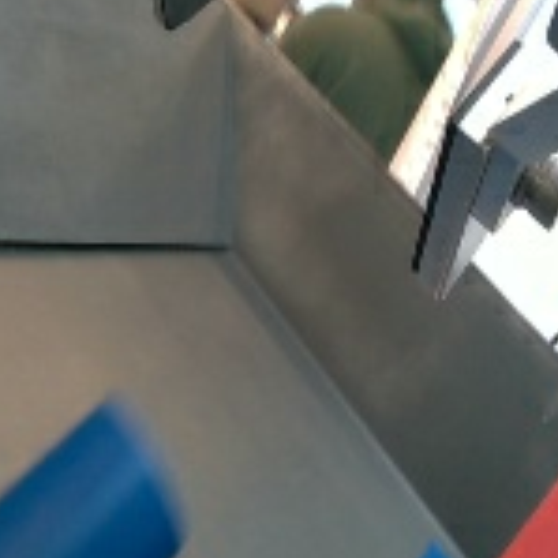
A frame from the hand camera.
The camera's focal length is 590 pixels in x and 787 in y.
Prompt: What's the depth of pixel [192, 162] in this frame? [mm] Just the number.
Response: 564

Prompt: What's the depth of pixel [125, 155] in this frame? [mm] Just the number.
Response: 485

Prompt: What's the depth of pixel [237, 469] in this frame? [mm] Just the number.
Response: 396

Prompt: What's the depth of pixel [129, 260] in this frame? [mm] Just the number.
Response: 476

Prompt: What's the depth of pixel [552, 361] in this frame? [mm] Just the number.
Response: 495

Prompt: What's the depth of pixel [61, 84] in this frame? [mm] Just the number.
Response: 432

